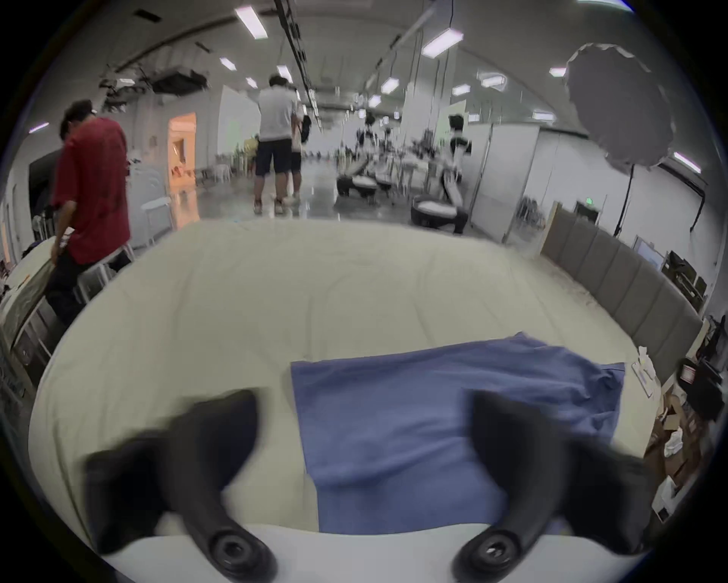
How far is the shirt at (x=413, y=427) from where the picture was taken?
22.8cm.
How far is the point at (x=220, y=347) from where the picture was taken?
28.0cm.
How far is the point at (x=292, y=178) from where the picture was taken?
262.6cm.
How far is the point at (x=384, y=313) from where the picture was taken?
41.2cm.
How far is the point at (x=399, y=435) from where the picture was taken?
21.7cm.
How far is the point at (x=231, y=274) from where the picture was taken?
44.7cm.
